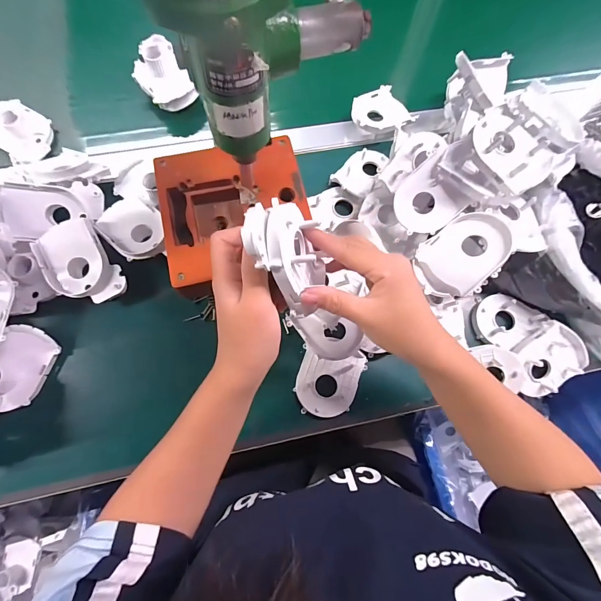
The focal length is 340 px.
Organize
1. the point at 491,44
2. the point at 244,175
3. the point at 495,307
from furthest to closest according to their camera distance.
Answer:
the point at 491,44, the point at 495,307, the point at 244,175

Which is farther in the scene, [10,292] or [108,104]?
[108,104]

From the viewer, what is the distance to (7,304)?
33.9 centimetres

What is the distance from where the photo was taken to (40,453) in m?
0.348

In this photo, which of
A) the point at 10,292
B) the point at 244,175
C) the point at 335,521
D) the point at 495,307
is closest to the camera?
the point at 335,521

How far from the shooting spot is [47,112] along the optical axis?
17.36 inches

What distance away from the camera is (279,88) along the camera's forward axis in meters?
1.013

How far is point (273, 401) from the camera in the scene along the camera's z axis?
1.193ft

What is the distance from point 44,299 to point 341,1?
40.0 cm

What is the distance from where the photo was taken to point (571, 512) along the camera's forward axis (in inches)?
9.86

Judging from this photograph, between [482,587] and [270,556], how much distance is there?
0.410 feet

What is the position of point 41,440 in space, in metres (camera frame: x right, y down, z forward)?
(-0.269, 0.145, 0.349)

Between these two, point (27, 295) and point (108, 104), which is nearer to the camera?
point (27, 295)

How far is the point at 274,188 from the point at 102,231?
19.9 centimetres

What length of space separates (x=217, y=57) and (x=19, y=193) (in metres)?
0.322

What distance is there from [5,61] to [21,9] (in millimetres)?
121

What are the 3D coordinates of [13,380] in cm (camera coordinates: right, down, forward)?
(-29.0, 8.1, 34.0)

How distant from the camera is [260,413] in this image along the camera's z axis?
1.180 ft

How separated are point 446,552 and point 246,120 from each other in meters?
0.308

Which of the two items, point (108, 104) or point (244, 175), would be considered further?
point (108, 104)

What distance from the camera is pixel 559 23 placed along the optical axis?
714mm

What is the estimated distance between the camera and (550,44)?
2.431 feet

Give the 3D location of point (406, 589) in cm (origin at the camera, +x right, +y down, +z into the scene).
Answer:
(6.3, 17.1, 19.9)
